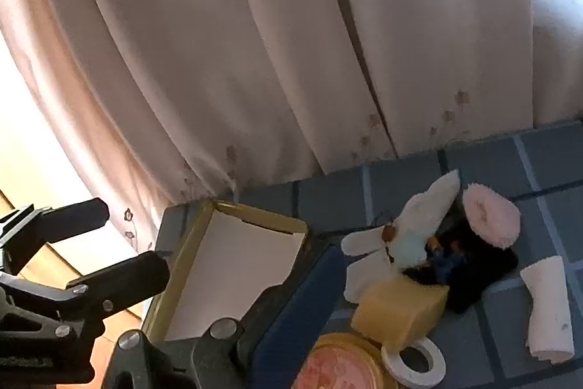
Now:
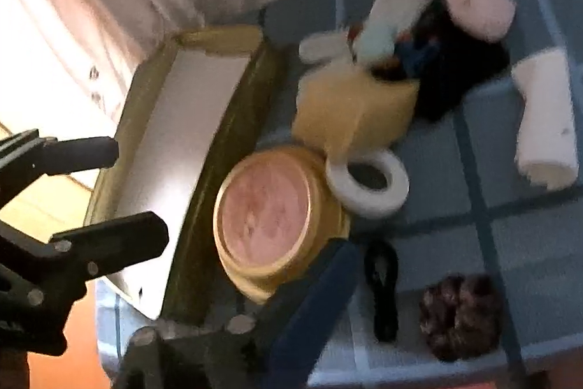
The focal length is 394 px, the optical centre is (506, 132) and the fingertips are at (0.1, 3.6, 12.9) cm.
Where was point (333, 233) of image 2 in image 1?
out of view
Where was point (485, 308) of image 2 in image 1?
out of view
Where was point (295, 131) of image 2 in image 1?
[354, 325]
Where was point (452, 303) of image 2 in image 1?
out of view
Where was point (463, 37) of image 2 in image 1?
[481, 243]
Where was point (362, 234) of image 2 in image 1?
out of view
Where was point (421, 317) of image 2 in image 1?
out of view
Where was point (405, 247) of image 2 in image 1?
out of view
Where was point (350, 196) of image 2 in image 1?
[404, 376]
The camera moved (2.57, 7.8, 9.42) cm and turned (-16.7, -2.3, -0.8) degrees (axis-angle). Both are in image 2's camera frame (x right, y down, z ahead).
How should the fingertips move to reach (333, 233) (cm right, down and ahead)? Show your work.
Same point in image 1: out of view, so can't triangulate
Depth ≈ 23.3 cm
Right of the camera ≈ -11.3 cm
Down from the camera ≈ 6.6 cm
Offset = (right, down, depth) − fingertips = (-11.3, 6.6, 23.3) − (0.1, 3.6, 12.9) = (-11.4, 3.0, 10.4) cm
Between the fingers? no
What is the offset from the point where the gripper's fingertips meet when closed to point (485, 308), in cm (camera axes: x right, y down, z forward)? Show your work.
Same point in image 1: out of view, so can't triangulate
Depth ≈ 22.0 cm
Right of the camera ≈ -1.3 cm
Down from the camera ≈ 10.6 cm
Offset = (right, down, depth) − fingertips = (-1.3, 10.6, 22.0) − (0.1, 3.6, 12.9) = (-1.4, 7.0, 9.1) cm
Between the fingers? no
